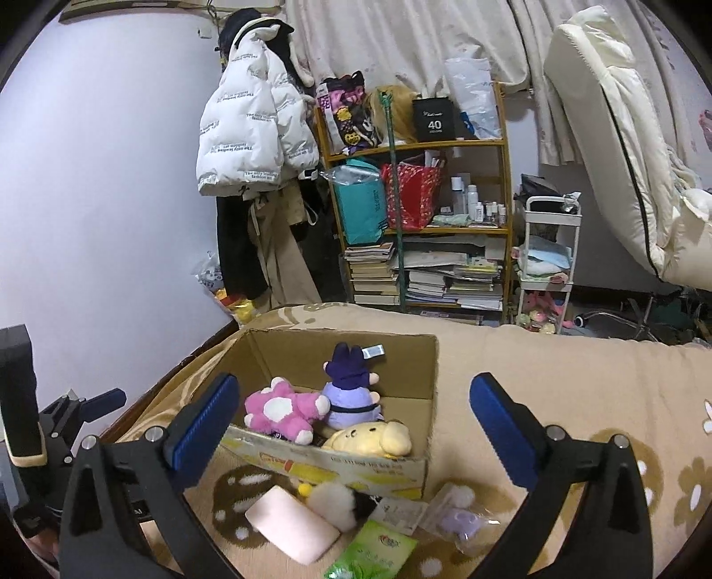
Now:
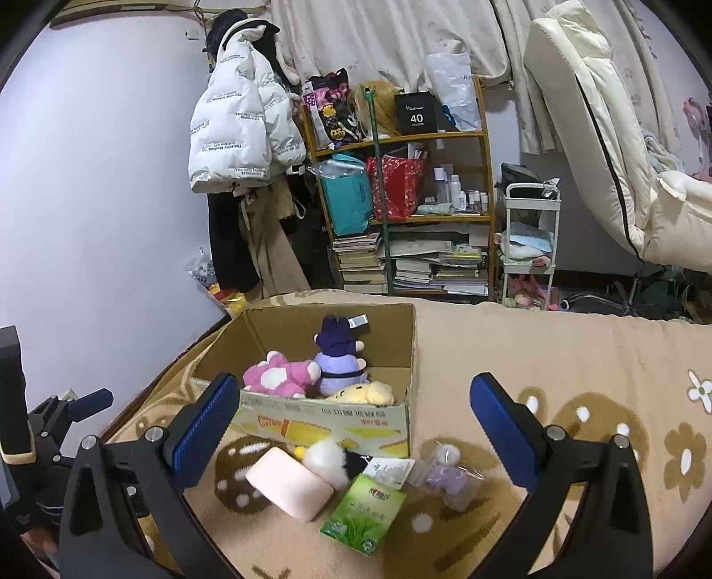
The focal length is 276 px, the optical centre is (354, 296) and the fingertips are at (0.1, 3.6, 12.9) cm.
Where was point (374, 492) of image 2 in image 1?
[384, 538]
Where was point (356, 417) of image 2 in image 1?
[369, 467]
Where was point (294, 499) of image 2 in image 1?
[297, 541]
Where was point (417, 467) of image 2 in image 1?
[430, 511]
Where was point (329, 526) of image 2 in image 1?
[333, 571]
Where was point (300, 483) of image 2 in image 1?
[303, 524]
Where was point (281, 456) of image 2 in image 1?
[283, 496]
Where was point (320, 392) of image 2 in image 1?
[329, 425]
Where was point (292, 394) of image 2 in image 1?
[297, 431]
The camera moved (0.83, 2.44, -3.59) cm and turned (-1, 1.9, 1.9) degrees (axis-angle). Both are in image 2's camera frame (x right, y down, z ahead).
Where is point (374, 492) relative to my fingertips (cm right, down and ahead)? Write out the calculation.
In image 1: (384, 538)
Lens distortion: too large to triangulate
Depth by eye ≈ 21.0 cm
Right of the camera ≈ 1.9 cm
Down from the camera ≈ 18.4 cm
Offset = (right, down, depth) - fingertips = (1.9, 18.4, 21.0) - (0.1, 3.6, 12.9) = (1.8, 14.8, 8.1) cm
Is that point where the fingertips would close? no
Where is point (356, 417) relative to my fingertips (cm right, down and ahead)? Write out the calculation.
In image 1: (369, 467)
Lens distortion: too large to triangulate
Depth by eye ≈ 22.4 cm
Right of the camera ≈ 0.1 cm
Down from the camera ≈ 10.6 cm
Offset = (right, down, depth) - fingertips = (0.1, 10.6, 22.4) - (0.1, 3.6, 12.9) = (0.0, 7.0, 9.5) cm
Is that point where the fingertips would close? no
